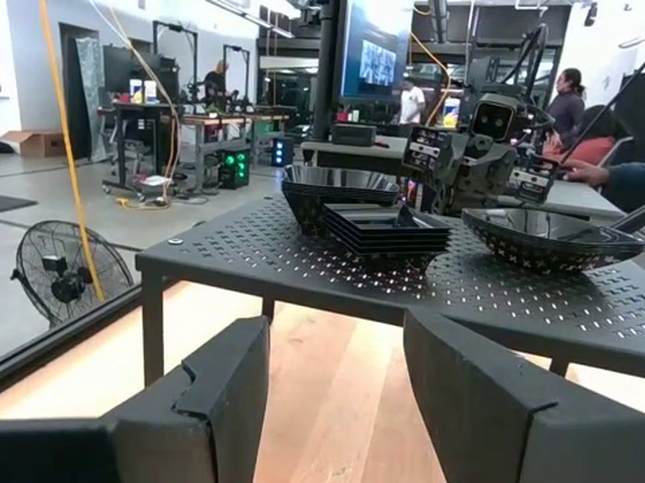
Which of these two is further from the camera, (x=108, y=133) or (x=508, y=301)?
(x=108, y=133)

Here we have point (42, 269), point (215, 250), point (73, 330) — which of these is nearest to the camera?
point (215, 250)

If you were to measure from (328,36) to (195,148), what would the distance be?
11.829 feet

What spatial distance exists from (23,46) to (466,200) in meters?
5.81

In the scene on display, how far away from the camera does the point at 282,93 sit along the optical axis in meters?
5.06

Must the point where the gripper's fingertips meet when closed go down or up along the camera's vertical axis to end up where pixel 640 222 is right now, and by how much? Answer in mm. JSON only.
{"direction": "up", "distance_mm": 50}

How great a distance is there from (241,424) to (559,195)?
1326 millimetres

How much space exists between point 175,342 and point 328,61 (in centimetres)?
94.4

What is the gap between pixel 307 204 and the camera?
329 millimetres

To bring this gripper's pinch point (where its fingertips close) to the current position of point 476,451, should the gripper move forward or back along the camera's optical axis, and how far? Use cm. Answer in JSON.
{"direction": "back", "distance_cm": 3.6}

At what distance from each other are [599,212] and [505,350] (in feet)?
3.81

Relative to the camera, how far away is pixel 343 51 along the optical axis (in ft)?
3.80

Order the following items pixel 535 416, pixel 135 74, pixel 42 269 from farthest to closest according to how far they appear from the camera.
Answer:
1. pixel 135 74
2. pixel 42 269
3. pixel 535 416

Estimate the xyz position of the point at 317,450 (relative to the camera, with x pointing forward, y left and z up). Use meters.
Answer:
(0.334, 0.004, -0.162)

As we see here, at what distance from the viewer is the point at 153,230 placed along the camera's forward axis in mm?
3437

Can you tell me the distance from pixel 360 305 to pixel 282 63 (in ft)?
17.10

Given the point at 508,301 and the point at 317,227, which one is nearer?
the point at 508,301

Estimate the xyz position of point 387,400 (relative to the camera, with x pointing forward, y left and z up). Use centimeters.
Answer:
(40.2, -5.9, -14.6)

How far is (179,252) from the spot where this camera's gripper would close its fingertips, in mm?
184

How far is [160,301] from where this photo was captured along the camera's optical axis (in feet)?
0.90

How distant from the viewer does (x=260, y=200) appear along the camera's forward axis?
0.43m

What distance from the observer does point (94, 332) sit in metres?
0.46

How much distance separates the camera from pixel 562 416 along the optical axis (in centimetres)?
5.7

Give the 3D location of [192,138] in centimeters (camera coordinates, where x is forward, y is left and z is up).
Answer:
(449.5, 136.7, 107.9)

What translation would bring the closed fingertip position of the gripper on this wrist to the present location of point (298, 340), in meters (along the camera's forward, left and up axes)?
(0.376, 0.030, -0.090)

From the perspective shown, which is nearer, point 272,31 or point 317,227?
point 317,227

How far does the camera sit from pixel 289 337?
490 millimetres
